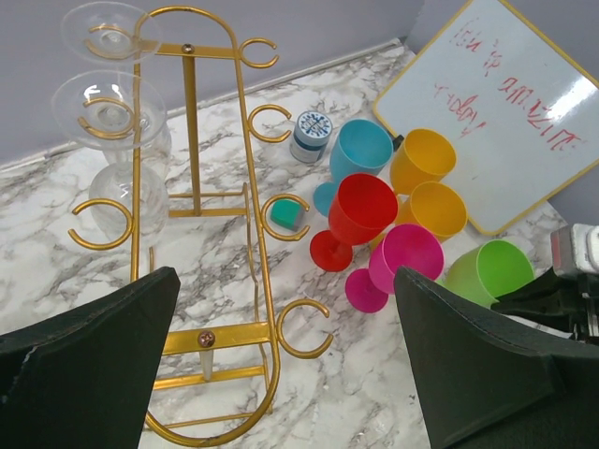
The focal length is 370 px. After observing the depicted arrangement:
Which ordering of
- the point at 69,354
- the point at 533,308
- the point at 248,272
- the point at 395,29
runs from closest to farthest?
the point at 69,354, the point at 533,308, the point at 248,272, the point at 395,29

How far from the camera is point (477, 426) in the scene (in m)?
0.08

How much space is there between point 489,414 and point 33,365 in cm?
9.2

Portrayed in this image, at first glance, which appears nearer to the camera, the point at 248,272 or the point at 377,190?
the point at 377,190

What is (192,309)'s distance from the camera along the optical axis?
532 mm

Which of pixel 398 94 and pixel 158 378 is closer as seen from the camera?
pixel 158 378

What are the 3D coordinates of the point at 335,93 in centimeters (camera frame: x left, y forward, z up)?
(-7.0, 78.2, 29.1)

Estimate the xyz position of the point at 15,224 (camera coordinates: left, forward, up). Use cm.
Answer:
(42.0, 53.0, 0.6)

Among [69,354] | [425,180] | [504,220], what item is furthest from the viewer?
[504,220]

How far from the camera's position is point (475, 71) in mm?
647

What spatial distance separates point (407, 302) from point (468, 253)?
380 mm

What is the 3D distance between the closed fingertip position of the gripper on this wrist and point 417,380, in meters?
0.06

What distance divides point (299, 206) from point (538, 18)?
0.59 metres

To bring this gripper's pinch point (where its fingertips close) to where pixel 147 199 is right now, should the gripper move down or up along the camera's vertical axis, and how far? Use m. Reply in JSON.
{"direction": "up", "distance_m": 0.045}

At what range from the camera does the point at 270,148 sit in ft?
2.24

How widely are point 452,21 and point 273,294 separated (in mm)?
578

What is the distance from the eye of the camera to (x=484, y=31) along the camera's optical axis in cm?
63.3

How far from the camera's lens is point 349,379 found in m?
0.54

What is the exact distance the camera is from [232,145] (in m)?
0.67

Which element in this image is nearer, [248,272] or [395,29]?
[248,272]

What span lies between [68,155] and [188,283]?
297mm

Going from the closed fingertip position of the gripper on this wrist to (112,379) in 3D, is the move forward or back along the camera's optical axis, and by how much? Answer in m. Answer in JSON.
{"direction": "back", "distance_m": 0.051}

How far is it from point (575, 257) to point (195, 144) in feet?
1.21

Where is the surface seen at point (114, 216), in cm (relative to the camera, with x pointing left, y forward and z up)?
(17.8, 34.5, 1.2)

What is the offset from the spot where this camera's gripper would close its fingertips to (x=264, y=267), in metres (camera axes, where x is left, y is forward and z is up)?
(0.018, 0.090, -0.006)

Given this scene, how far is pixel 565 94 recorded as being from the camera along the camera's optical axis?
0.59 metres

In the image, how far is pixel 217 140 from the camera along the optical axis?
0.67 meters
